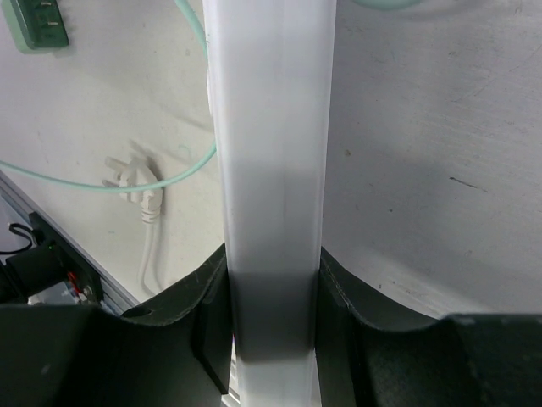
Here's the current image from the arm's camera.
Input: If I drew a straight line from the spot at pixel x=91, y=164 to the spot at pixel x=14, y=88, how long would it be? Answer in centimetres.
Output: roughly 16.8 centimetres
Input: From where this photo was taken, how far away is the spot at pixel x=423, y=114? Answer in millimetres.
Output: roughly 124 millimetres
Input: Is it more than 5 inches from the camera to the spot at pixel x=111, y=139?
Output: yes
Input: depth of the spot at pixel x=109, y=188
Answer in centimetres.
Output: roughly 31.1 centimetres
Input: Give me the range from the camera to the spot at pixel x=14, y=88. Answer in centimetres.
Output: roughly 39.0 centimetres
